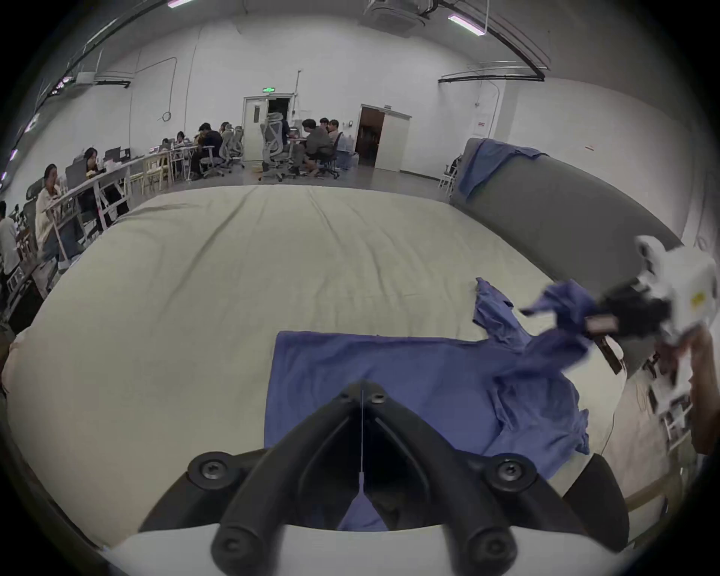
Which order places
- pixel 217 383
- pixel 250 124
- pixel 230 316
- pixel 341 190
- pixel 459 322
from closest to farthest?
pixel 217 383 < pixel 230 316 < pixel 459 322 < pixel 341 190 < pixel 250 124

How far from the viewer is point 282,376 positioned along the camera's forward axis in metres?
0.26

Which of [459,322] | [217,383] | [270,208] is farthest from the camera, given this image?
[270,208]

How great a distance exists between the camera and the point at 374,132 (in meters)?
5.77

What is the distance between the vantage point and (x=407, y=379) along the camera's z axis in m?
0.28

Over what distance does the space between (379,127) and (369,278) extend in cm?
739.7

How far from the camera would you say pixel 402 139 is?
5.92m

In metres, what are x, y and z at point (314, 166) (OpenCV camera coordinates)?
(-0.876, -2.337, 3.594)

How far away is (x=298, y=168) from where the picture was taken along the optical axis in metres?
3.40

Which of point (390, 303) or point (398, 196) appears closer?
point (390, 303)

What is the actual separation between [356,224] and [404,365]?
0.53 metres

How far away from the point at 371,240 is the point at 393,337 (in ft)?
1.16

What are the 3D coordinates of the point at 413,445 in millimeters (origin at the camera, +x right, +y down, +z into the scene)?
(22, 67, 73)

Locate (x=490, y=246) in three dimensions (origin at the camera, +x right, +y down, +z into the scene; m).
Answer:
(0.558, -0.179, 0.796)

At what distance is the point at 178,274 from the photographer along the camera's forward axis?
0.36 metres

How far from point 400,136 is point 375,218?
707.4 centimetres

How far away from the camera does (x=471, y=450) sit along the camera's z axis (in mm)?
199

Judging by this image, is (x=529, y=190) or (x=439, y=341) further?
(x=529, y=190)

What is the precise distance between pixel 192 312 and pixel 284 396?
233 millimetres

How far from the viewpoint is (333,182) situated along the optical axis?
3.62 metres

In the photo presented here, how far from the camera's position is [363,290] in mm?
429

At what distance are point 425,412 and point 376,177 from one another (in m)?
5.58
